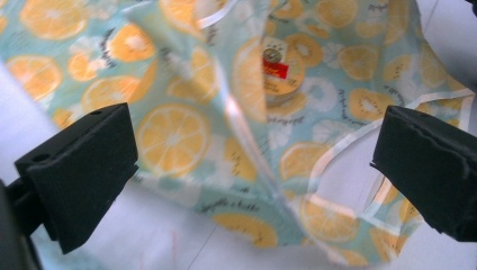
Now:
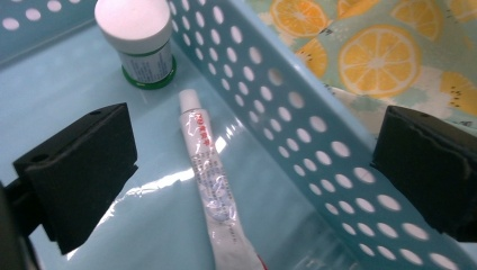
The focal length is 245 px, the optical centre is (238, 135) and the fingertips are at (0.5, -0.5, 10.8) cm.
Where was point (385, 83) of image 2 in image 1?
[182, 159]
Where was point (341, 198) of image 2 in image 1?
out of view
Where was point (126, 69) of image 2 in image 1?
out of view
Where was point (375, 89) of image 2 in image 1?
[175, 167]
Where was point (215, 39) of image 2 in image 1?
out of view
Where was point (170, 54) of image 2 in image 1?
out of view
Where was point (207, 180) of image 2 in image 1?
out of view
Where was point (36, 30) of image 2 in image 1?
out of view
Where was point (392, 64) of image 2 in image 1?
[186, 138]
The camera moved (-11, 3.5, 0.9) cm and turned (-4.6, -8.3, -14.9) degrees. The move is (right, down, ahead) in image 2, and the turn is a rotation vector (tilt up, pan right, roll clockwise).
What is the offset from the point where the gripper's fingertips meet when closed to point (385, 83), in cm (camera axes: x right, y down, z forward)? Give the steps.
Match in image 1: (182, 159)
Lens distortion: small
Corrected for the turn = (182, 159) rotated by (4.6, 8.3, 14.9) degrees = (216, 129)
Shift in x = 216 - 385 = -169 px
Pixels from centre = 216 - 238 = -22 px
Depth = (focal length * move right - pixels from centre * move ahead) / shift = (245 * (-11) - (-22) * 0.9) / (-169) = (-2695 - (-19.8)) / (-169) = -2675.2 / (-169) = 15.8 cm
Right of the camera = (x - centre x) * depth / focal length = (385 - 238) * 15.8 / 245 = 9.5 cm
Down from the camera = (y - centre y) * depth / focal length = (83 - 135) * 15.8 / 245 = -3.4 cm
From the fingertips = (right, down, depth) - fingertips = (9.5, -3.4, 15.8) - (0.5, -0.5, 10.8) = (9.0, -2.9, 5.0) cm
Between the fingers? no
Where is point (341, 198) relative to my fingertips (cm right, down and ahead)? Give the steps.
Match in image 1: out of view, so can't triangulate
Depth by eye ≈ 13.2 cm
Right of the camera = (x - centre x) * depth / focal length = (341 - 238) * 13.2 / 245 = 5.5 cm
Down from the camera = (y - centre y) * depth / focal length = (198 - 135) * 13.2 / 245 = 3.4 cm
From the fingertips = (right, down, depth) - fingertips = (5.5, 3.4, 13.2) - (0.5, -0.5, 10.8) = (5.0, 3.9, 2.4) cm
Between the fingers? no
